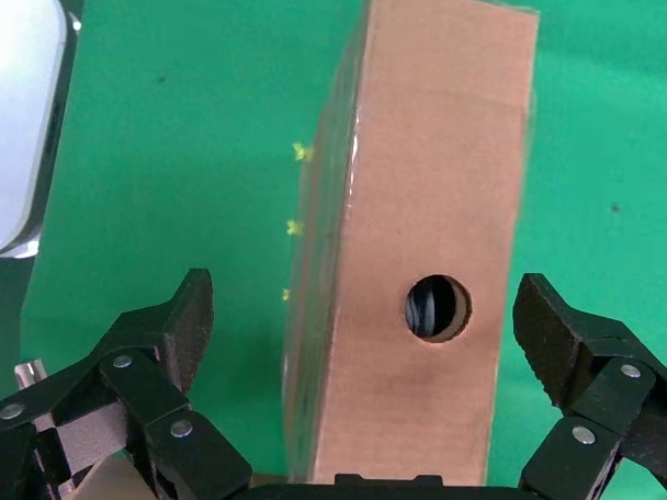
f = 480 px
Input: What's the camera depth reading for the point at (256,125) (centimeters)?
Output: about 34.4 centimetres
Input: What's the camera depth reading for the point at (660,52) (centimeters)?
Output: about 35.3 centimetres
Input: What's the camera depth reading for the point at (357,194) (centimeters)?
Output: about 13.8 centimetres
